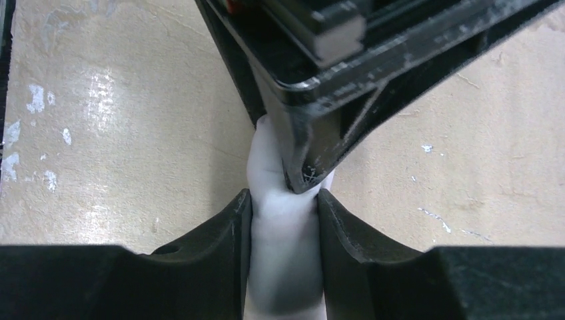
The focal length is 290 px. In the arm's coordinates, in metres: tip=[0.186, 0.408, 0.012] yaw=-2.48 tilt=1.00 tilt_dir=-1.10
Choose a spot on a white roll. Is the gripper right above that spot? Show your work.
White roll: pixel (285, 233)
Going straight down, the gripper lands at: (284, 194)
Gap right in the picture ~ -0.005 m
Gap up in the picture ~ -0.016 m
Picture right, in the arm's axes = (cos(yaw), sin(yaw)) = (cos(-2.48), sin(-2.48)) = (-0.789, -0.614)
Picture up, in the arm's axes = (-sin(yaw), cos(yaw)) = (0.614, -0.789)
Move = gap right * picture right + gap up * picture up = -0.005 * (-0.789, -0.614) + (-0.016) * (0.614, -0.789) = (-0.006, 0.016) m
Target = tip + move = (0.186, 0.408) + (-0.006, 0.016) = (0.180, 0.424) m
Distance to move = sqrt((-0.006)**2 + 0.016**2) = 0.017 m
Lined up (within 0.02 m)? 0.017 < 0.02, so yes
